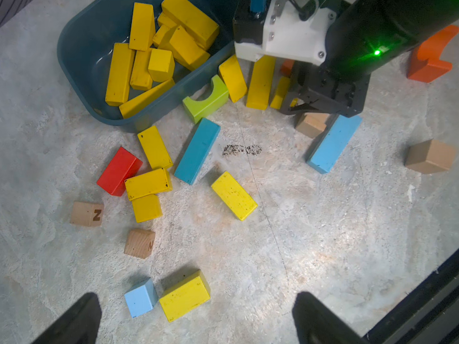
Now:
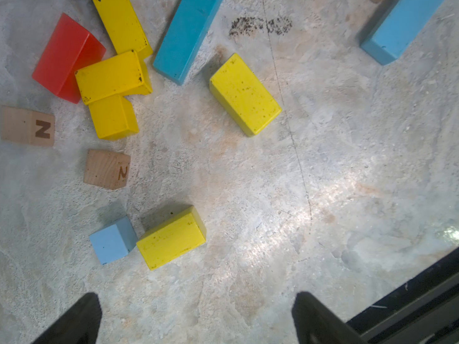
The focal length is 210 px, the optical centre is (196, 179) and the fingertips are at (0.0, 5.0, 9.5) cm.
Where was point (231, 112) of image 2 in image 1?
[225, 204]
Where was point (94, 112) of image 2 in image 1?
[135, 205]
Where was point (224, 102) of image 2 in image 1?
[220, 198]
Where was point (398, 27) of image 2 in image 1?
[325, 154]
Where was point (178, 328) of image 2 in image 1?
out of view
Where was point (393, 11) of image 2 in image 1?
[321, 146]
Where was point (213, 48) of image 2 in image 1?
[212, 163]
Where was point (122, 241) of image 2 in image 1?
[149, 299]
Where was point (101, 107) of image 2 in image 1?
[140, 202]
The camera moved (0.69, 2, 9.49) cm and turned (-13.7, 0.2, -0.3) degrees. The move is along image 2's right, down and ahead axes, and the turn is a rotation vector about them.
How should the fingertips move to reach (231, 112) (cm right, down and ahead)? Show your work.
Match in image 1: (225, 204)
Lens distortion: small, but non-square pixels can throw off triangulation
Depth by eye ≈ 18.5 cm
Right of the camera ≈ 3.1 cm
Down from the camera ≈ -5.5 cm
Offset = (right, down, depth) - fingertips = (3.1, -5.5, 18.5) - (0.0, 5.0, 9.5) = (3.1, -10.5, 9.0) cm
Between the fingers? no
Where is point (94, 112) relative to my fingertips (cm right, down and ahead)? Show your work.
Match in image 1: (135, 205)
Lens distortion: small, but non-square pixels can throw off triangulation
Depth by eye ≈ 18.1 cm
Right of the camera ≈ -8.8 cm
Down from the camera ≈ -5.4 cm
Offset = (right, down, depth) - fingertips = (-8.8, -5.4, 18.1) - (0.0, 5.0, 9.5) = (-8.8, -10.4, 8.6) cm
Between the fingers? no
